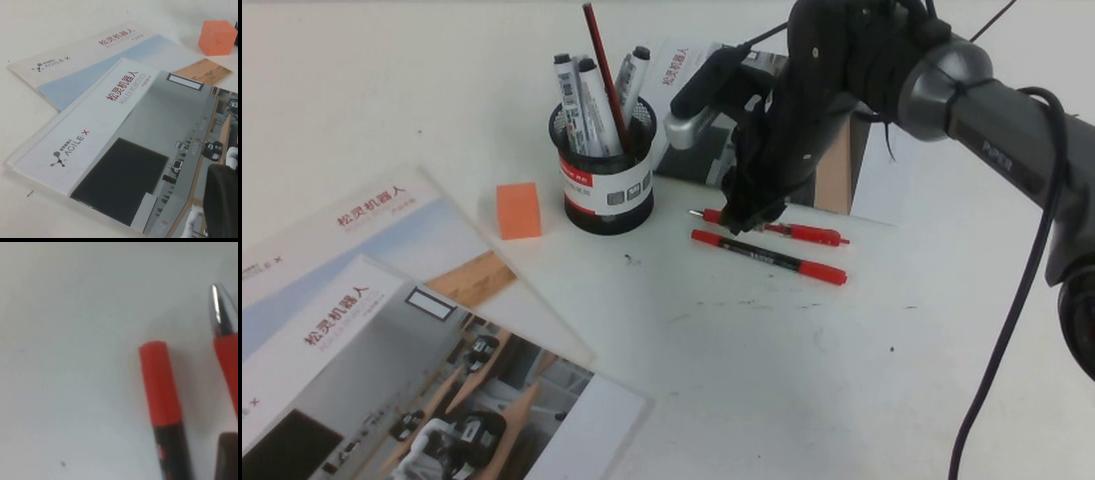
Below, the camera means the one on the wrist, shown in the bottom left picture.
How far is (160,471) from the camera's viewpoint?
0.14 metres

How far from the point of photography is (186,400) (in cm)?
14.0

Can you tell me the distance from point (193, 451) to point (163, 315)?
0.05m

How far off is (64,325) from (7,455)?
46 millimetres

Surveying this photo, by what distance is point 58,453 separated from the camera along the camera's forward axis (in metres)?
0.14

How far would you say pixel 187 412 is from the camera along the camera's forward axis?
0.14 m

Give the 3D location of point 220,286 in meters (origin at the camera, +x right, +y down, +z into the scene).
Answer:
(0.034, -0.025, 0.141)

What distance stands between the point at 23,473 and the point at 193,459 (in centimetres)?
5.7

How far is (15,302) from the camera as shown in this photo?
0.445 feet

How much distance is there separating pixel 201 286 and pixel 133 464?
63 millimetres

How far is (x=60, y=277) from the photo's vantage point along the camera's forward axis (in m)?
0.14

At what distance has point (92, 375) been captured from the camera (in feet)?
0.45

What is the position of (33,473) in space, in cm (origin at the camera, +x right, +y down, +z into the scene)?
(-2.8, 3.7, 13.7)

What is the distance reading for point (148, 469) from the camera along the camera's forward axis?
14.0cm

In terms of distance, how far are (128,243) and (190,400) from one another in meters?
0.06

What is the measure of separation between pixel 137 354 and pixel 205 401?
28mm

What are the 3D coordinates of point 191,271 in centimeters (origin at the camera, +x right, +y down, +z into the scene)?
(2.4, -3.0, 14.1)

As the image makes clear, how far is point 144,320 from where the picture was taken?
0.456 feet
